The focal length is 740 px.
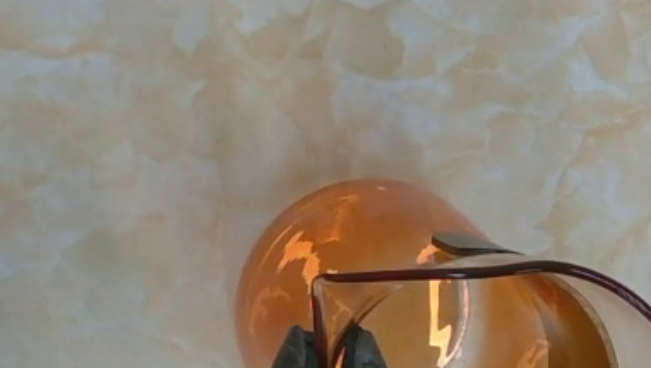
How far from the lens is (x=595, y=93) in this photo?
0.947 feet

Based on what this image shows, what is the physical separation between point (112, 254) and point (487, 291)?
0.402 ft

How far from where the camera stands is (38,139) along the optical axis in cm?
23.7

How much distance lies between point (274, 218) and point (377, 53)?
69 mm

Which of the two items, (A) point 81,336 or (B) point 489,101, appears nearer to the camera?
(A) point 81,336

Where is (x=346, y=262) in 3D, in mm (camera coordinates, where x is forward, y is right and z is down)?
(237, 7, 26)

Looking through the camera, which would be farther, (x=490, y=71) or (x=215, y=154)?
(x=490, y=71)

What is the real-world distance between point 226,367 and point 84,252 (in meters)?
0.060

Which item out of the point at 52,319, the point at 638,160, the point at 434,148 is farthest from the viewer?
the point at 638,160

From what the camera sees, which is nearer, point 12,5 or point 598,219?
point 12,5

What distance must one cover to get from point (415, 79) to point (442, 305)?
0.352ft

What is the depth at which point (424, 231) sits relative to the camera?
0.834 feet

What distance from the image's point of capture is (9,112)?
9.28 inches

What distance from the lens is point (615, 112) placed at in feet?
0.954

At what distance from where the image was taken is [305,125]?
259 millimetres

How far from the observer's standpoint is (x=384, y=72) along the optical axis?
0.877 feet

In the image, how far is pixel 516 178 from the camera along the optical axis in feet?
0.913

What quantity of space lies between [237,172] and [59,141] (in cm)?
5.8

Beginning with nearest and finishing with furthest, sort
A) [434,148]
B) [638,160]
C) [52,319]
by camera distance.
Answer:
[52,319] → [434,148] → [638,160]

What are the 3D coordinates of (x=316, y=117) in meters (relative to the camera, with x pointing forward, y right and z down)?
(0.260, -0.003, -0.023)

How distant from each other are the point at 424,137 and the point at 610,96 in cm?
8.0

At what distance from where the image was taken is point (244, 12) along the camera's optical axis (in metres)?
0.256

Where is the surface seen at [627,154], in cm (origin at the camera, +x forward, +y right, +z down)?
(29.1, 11.9, -1.1)
